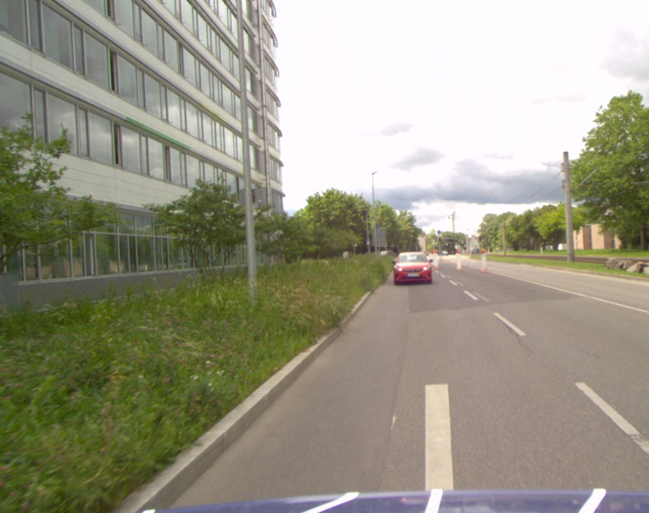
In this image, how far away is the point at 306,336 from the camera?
8001 millimetres

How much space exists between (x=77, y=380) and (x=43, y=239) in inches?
141

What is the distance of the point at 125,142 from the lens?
955 inches

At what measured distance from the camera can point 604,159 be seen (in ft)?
153

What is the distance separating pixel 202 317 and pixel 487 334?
5.18 meters

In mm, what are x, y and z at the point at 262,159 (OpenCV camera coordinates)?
(-4883, -8594, 45029)

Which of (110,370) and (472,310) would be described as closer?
(110,370)

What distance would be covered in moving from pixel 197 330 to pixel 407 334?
393 cm

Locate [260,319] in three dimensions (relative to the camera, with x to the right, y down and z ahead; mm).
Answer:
(-832, 934, 7592)

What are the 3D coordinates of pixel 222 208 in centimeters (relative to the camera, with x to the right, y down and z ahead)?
(-289, -147, 1608)

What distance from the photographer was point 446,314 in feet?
40.6

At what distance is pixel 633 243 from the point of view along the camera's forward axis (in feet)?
198

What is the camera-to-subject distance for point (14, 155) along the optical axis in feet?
26.2

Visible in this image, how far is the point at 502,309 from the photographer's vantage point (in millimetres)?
12490

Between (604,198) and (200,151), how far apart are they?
38.0 m

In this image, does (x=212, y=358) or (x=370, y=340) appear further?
(x=370, y=340)

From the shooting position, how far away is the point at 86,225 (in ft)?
30.9

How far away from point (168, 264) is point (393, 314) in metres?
18.2

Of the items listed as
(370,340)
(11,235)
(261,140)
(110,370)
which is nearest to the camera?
(110,370)

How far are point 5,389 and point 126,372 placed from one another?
0.90m

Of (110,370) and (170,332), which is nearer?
(110,370)

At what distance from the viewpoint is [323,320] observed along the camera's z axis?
8.74 m

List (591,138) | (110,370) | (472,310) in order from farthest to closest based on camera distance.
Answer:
(591,138) → (472,310) → (110,370)
